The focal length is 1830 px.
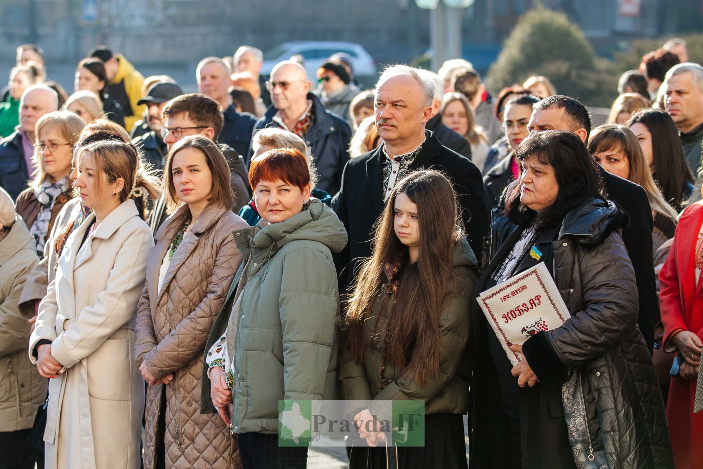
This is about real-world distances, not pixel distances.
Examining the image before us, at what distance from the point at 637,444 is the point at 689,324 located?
1572 mm

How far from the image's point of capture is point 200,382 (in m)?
8.98

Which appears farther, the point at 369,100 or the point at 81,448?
the point at 369,100

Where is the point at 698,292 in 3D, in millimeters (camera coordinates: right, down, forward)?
(1661, 277, 8742)

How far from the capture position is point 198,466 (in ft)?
28.5

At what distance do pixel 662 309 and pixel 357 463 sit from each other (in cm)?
185

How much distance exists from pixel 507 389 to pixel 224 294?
5.67 feet

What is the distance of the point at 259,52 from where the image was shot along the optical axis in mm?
25453

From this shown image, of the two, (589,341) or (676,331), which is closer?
(589,341)

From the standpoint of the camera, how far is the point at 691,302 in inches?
347

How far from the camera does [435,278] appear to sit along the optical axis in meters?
7.95

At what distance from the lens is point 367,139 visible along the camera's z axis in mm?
12398

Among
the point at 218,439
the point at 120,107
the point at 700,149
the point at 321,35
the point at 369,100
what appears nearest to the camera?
the point at 218,439

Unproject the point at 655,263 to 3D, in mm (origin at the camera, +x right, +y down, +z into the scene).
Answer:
(1698, 162, 10195)

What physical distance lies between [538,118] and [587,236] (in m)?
1.89

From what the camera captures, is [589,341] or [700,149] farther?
[700,149]

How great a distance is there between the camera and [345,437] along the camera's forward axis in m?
10.00

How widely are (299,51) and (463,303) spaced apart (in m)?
50.5

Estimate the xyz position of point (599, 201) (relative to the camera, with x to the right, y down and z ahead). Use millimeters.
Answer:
(1032, -139, 7582)

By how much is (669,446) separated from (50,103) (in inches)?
365

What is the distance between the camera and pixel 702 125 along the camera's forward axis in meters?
13.4

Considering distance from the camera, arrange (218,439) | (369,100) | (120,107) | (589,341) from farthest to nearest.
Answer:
(120,107) → (369,100) → (218,439) → (589,341)

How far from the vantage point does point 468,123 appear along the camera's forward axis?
56.4ft
